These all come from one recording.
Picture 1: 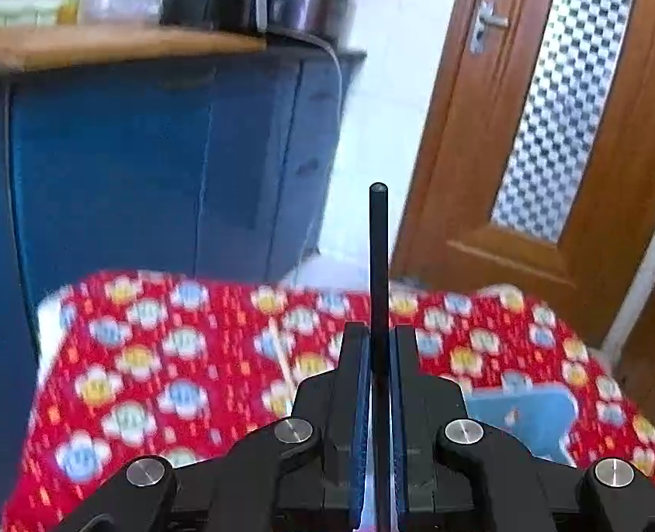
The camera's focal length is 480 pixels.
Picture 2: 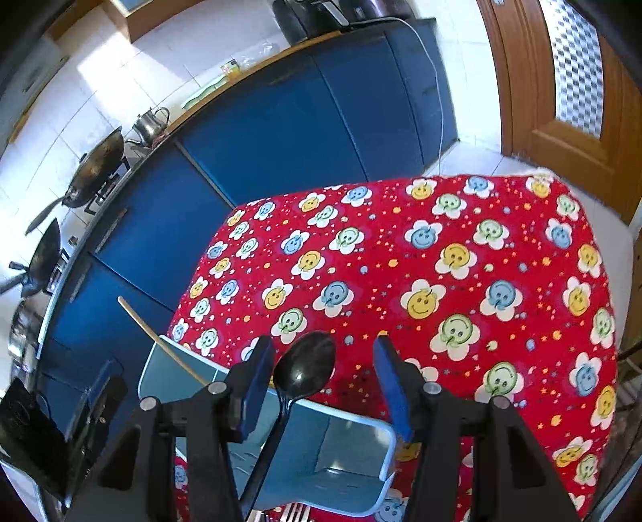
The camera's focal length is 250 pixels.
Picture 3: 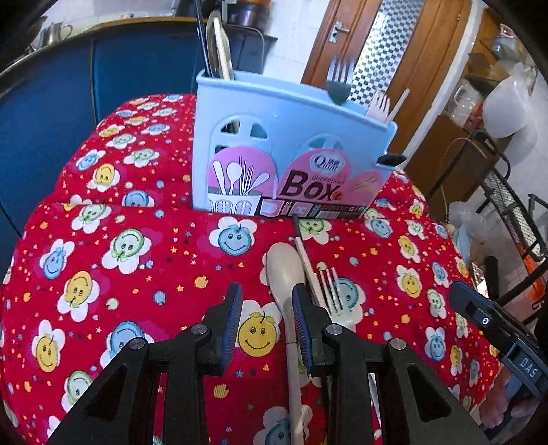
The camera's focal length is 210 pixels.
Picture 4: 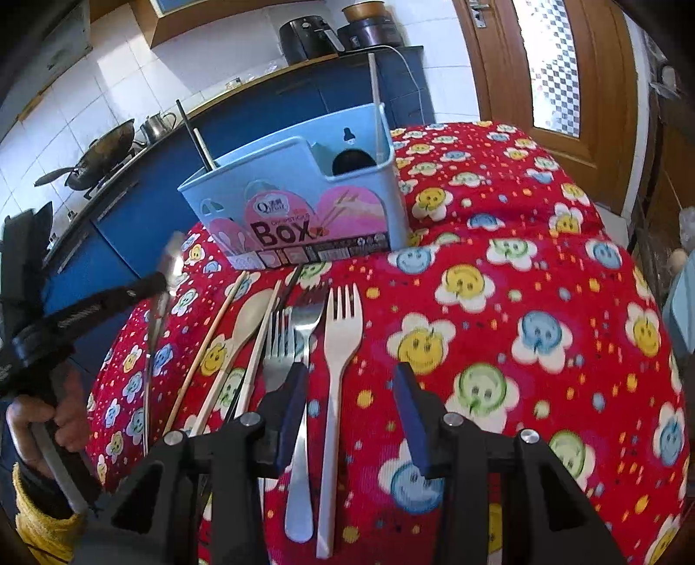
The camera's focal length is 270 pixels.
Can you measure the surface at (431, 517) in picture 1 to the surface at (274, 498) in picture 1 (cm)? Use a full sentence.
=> The vector from the surface at (431, 517) in picture 1 to the surface at (274, 498) in picture 1 has a length of 2.3 cm.
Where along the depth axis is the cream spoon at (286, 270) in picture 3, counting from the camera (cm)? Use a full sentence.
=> The cream spoon at (286, 270) in picture 3 sits 14.7 cm from the camera.
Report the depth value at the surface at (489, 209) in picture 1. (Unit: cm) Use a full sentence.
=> The z-distance from the camera to the surface at (489, 209) in picture 1 is 156.2 cm.
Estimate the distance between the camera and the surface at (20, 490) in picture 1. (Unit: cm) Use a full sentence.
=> The surface at (20, 490) in picture 1 appears at a camera distance of 26.5 cm.
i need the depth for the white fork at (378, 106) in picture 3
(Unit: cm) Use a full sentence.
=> The estimated depth of the white fork at (378, 106) in picture 3 from the camera is 17.4 cm.
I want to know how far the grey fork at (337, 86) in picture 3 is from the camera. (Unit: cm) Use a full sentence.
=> The camera is separated from the grey fork at (337, 86) in picture 3 by 15.1 cm.
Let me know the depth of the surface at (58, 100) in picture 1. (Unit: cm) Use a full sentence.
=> The surface at (58, 100) in picture 1 appears at a camera distance of 57.2 cm.
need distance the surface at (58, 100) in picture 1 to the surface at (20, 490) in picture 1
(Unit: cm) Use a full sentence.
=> A string stretched from the surface at (58, 100) in picture 1 to the surface at (20, 490) in picture 1 would measure 51.8 cm.
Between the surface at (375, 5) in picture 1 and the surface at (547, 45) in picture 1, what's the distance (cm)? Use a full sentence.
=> The distance of the surface at (375, 5) in picture 1 from the surface at (547, 45) in picture 1 is about 58.9 cm.
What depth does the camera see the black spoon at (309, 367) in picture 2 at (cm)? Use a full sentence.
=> Measured from the camera, the black spoon at (309, 367) in picture 2 is 10.7 cm away.
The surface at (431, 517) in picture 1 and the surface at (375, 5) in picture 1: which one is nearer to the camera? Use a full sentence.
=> Of the surface at (431, 517) in picture 1 and the surface at (375, 5) in picture 1, the one in front from the camera's view is the surface at (431, 517) in picture 1.
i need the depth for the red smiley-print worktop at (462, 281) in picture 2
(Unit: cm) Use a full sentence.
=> The depth of the red smiley-print worktop at (462, 281) in picture 2 is 19.5 cm.
